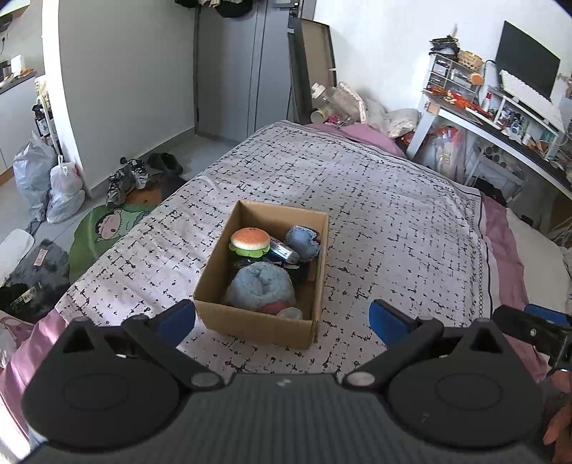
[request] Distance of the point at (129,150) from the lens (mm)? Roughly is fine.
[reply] 1305 millimeters.
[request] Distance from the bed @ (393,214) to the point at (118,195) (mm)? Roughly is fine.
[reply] 1231 millimeters.
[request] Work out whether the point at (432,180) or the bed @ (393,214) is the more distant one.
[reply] The point at (432,180).
